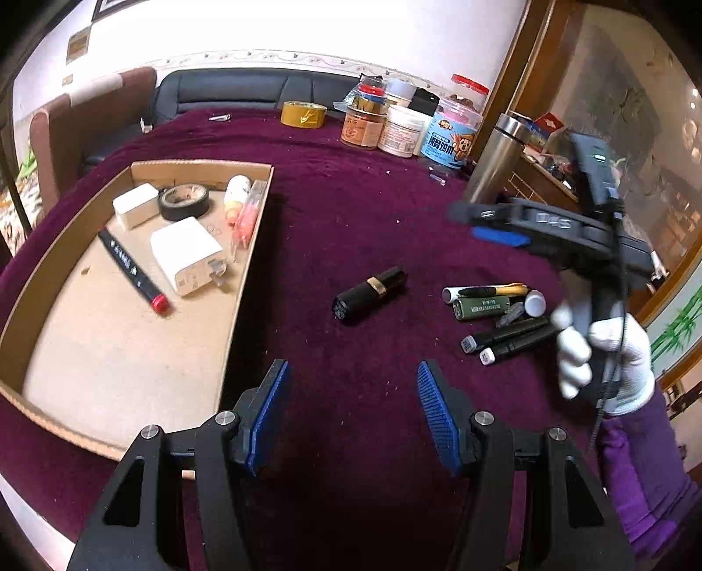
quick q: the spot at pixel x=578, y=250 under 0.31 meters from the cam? Yep
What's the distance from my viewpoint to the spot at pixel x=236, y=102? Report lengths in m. 1.081
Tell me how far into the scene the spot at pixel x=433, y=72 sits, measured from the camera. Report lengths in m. 1.238
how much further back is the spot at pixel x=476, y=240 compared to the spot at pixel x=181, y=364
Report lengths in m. 0.212
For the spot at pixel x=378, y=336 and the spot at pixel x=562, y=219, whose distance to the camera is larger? spot at pixel x=378, y=336
